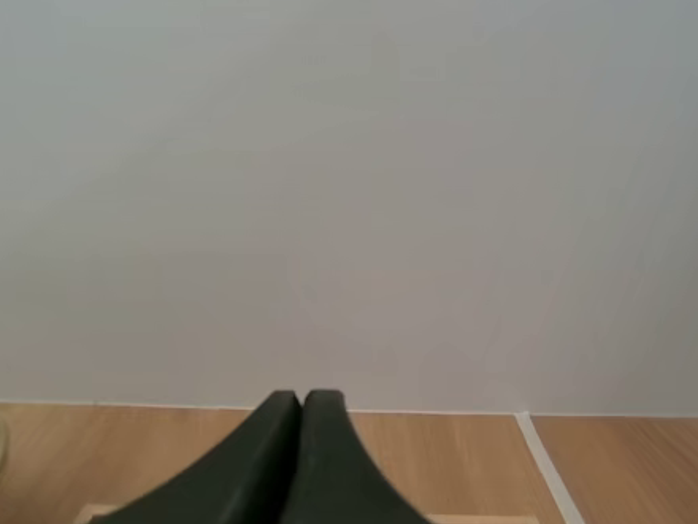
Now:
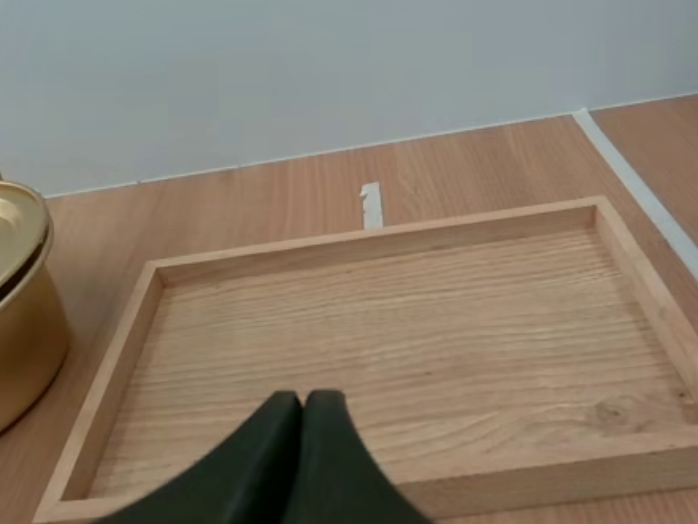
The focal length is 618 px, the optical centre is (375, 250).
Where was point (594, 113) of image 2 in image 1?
[534, 418]
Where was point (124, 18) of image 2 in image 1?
[131, 261]
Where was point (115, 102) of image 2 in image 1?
[97, 328]
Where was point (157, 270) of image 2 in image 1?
[94, 517]
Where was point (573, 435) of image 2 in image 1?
out of view
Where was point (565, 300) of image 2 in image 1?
out of view
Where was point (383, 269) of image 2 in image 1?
out of view
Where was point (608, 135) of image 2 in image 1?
[545, 445]
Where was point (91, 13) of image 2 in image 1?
[103, 251]
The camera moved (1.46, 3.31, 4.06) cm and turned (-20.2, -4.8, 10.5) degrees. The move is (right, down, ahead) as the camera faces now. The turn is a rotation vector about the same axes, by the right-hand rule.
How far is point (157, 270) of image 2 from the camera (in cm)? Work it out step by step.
Match in image 1: (94, 517)
Lens distortion: small
Corrected for the turn = (94, 517) rotated by (20.2, 4.8, -10.5) degrees = (204, 317)
Shift in x = 204 - 157 = 47 px
Pixels from centre = 204 - 375 = -171 px
Depth = (focal length × move right - pixels from centre × move ahead) / shift = (618 × 1.46 - (-171) × 4.06) / 47 = (902.28 - (-694.26)) / 47 = 1596.54 / 47 = 34.0 cm
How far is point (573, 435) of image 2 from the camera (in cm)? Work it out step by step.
Match in image 1: out of view, so can't triangulate
Depth by eye ≈ 23.6 cm
